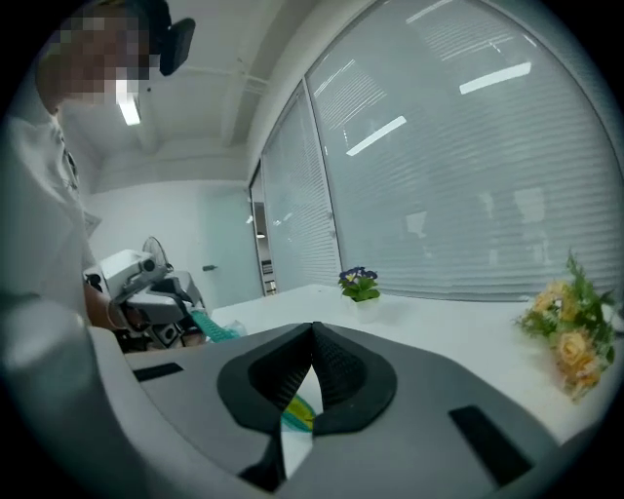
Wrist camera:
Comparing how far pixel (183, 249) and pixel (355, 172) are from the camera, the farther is pixel (183, 249).
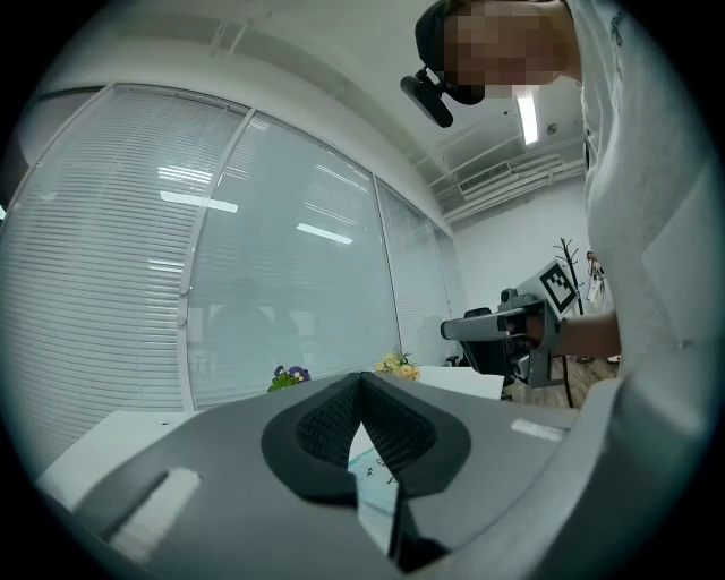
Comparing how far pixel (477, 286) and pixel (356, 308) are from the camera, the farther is pixel (477, 286).
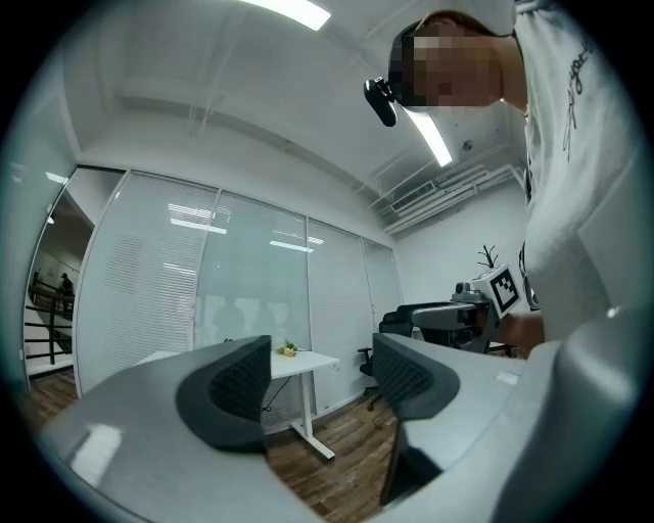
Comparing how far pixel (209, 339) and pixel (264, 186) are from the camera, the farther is pixel (264, 186).
